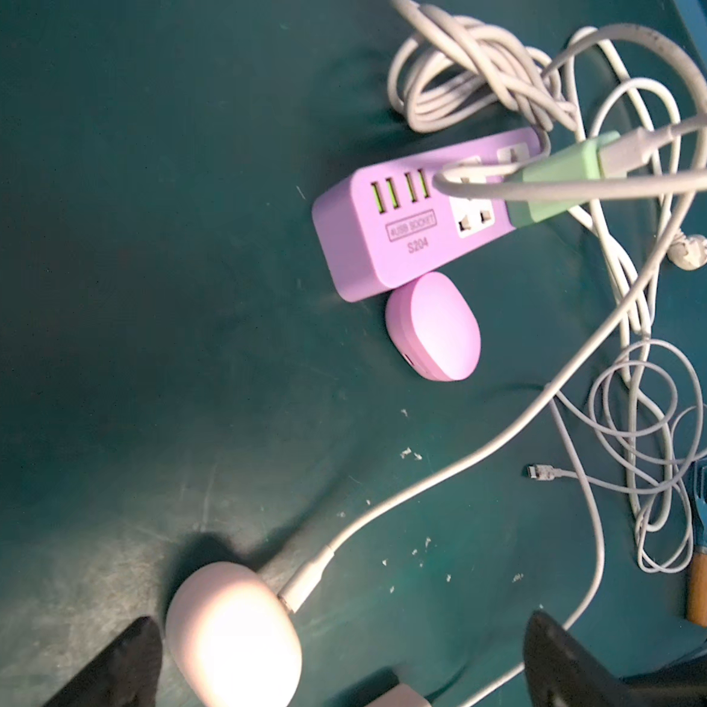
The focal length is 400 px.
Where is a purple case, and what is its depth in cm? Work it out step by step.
Pixel: (434, 326)
Edge pixels: (399, 351), (471, 310)
Size in pixels = √((471 − 399)² + (351 − 310)²) = 83 px
True size ≈ 4.6 cm
Distance from the camera = focal length × true size ÷ size in pixels = 400 × 4.6 ÷ 83 = 22.2 cm
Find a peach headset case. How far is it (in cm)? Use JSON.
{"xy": [232, 645], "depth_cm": 14.4}
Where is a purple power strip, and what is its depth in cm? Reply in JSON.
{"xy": [389, 239], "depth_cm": 17.8}
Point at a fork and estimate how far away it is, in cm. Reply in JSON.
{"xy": [702, 537], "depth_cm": 50.6}
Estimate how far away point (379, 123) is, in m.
0.212
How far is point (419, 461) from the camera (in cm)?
23.4
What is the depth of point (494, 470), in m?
0.274
